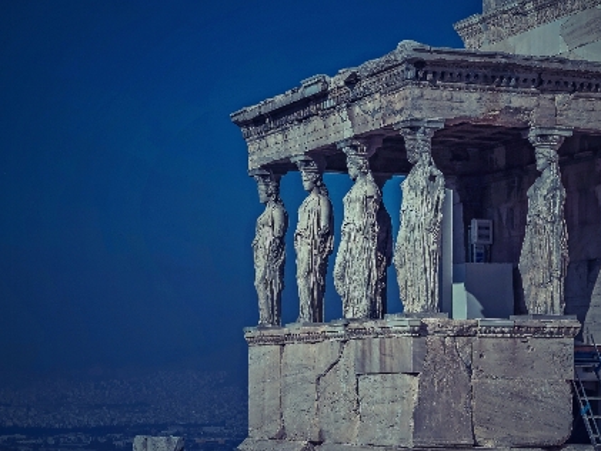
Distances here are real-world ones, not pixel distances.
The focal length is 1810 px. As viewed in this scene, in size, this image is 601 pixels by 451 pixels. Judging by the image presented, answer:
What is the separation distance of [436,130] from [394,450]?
326 cm

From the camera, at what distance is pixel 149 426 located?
32.5 m

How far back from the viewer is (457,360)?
1715 cm

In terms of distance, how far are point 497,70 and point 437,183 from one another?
48.5 inches

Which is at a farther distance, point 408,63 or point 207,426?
point 207,426

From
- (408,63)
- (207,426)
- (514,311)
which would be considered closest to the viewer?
(408,63)

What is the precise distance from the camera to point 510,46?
2064 cm

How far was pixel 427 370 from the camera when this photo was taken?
1704 cm

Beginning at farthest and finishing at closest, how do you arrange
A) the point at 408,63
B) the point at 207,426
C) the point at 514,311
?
the point at 207,426, the point at 514,311, the point at 408,63

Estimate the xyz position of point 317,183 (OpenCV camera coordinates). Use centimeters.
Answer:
(18, -45, 1955)

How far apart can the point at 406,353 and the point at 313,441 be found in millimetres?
2210

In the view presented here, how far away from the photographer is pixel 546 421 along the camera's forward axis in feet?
57.1

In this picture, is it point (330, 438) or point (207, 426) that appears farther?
point (207, 426)

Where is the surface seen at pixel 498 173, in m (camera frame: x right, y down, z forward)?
(2.26, -0.59, 20.65)

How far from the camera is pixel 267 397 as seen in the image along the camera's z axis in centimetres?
1993

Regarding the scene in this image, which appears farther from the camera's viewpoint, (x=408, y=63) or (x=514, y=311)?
(x=514, y=311)

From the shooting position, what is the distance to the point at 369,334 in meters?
17.6

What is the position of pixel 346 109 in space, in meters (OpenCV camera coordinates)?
(0.46, -1.18, 18.42)

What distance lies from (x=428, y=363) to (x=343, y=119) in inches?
114

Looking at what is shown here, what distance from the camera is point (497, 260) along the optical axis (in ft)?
67.8

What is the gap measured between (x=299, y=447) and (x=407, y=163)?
3.78 m

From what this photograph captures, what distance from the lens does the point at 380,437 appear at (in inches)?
684

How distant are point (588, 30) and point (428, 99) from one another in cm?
288
